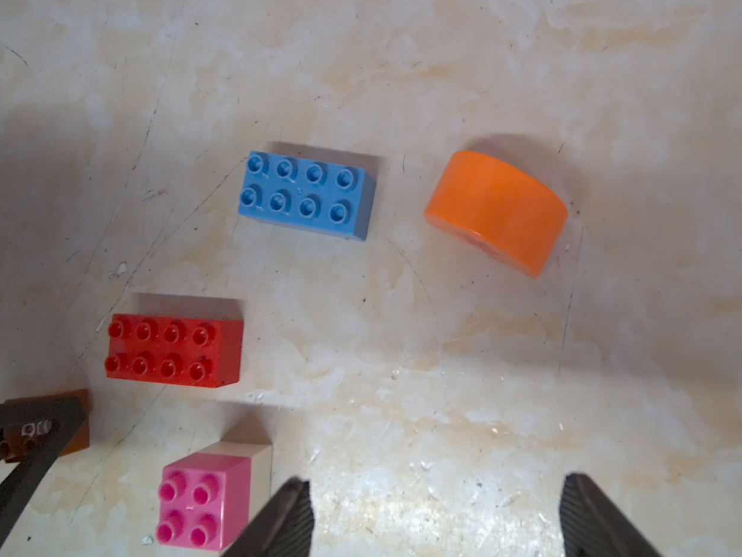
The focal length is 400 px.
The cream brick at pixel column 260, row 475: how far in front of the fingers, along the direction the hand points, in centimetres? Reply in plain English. For the fingertips to be even with the cream brick at pixel column 260, row 475, the arm must advance 7.8 centimetres.
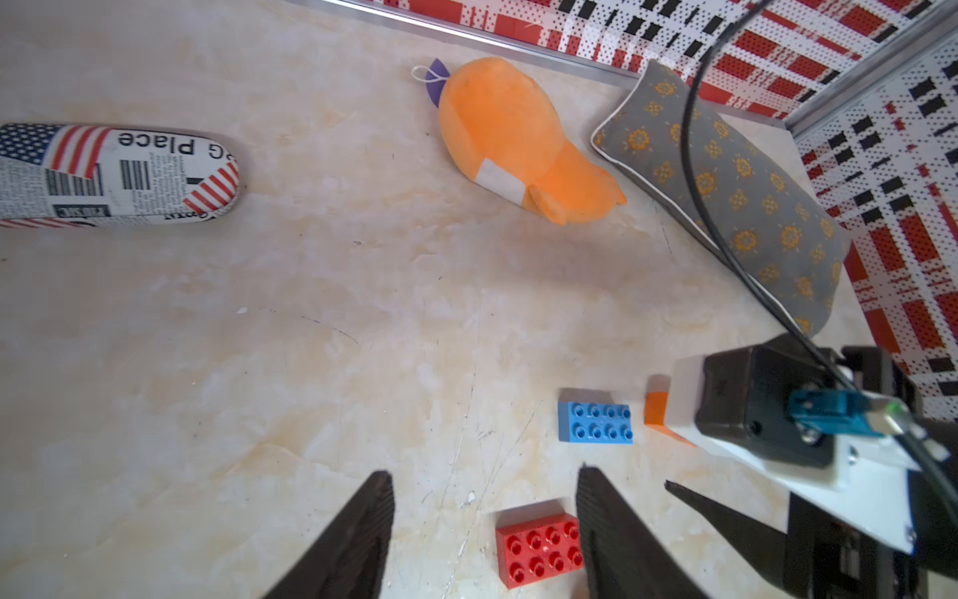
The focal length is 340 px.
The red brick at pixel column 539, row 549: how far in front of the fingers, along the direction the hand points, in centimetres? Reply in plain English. For the fingertips to be even with the red brick at pixel column 539, row 549, the arm must advance 8.0 centimetres.
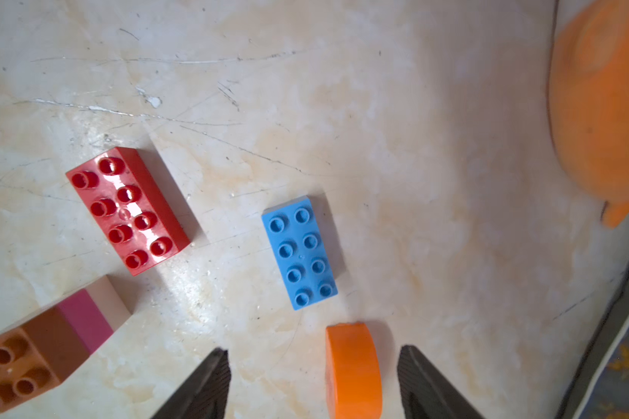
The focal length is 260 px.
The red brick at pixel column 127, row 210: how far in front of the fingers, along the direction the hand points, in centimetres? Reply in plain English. For the fingertips to be even with the red brick at pixel column 127, row 210, the arm must advance 7.2 centimetres.
